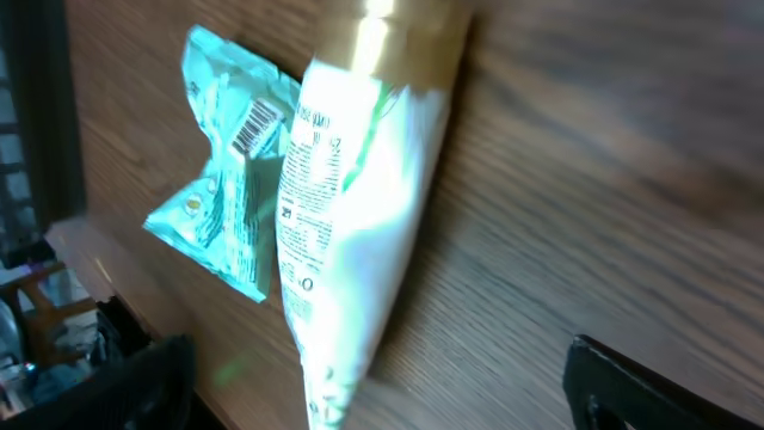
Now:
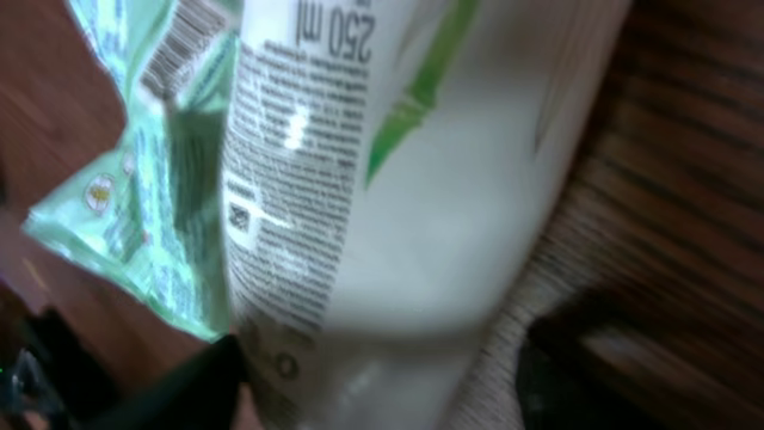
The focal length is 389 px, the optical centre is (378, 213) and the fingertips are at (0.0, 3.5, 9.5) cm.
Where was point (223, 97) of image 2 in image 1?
[274, 152]
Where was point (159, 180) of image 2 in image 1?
[236, 196]
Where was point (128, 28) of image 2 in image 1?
[223, 116]
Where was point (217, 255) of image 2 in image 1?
[268, 237]
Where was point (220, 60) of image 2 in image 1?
[274, 134]
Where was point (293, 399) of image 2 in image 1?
[309, 300]
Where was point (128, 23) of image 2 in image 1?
[224, 114]
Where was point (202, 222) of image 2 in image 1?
[257, 220]
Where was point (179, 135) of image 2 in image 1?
[249, 172]
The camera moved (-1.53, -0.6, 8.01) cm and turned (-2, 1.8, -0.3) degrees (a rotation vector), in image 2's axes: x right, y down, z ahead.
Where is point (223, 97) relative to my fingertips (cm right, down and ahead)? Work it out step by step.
In image 1: (274, 152)
Lens distortion: small
Corrected for the turn = (274, 152) rotated by (2, -1.8, 0.3) degrees = (260, 137)
Shift in y = 137 - 97 = 40 px
Pixels from centre = 137 - 213 = -76 px
Depth = (focal length * move down - pixels from centre * move ahead) / shift = (389 * (-0.6) - (-76) * 8.01) / 40 = (-233.4 - (-608.76)) / 40 = 375.36 / 40 = 9.4 cm
Right of the camera = (x - centre x) * depth / focal length = (223 - 378) * 9.4 / 389 = -3.7 cm
Down from the camera = (y - centre y) * depth / focal length = (97 - 213) * 9.4 / 389 = -2.8 cm
From the fingertips = (right, down, depth) - fingertips = (-3.7, -2.8, 9.4) - (0.0, 3.5, 9.5) = (-3.7, -6.3, -0.1) cm
Between the fingers? no
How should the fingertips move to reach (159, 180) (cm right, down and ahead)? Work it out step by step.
In image 1: (236, 196)
Lens distortion: small
Corrected for the turn = (236, 196) rotated by (2, -1.8, 0.3) degrees = (222, 181)
Shift in x = 222 - 159 = 63 px
Pixels from centre = 222 - 378 = -156 px
Depth = (focal length * move right - pixels from centre * move ahead) / shift = (389 * (-1.53) - (-156) * 8.01) / 63 = (-595.17 - (-1249.56)) / 63 = 654.39 / 63 = 10.4 cm
Right of the camera = (x - centre x) * depth / focal length = (159 - 378) * 10.4 / 389 = -5.9 cm
Down from the camera = (y - centre y) * depth / focal length = (180 - 213) * 10.4 / 389 = -0.9 cm
From the fingertips = (right, down, depth) - fingertips = (-5.9, -0.9, 10.4) - (0.0, 3.5, 9.5) = (-5.9, -4.4, 0.9) cm
Between the fingers? no
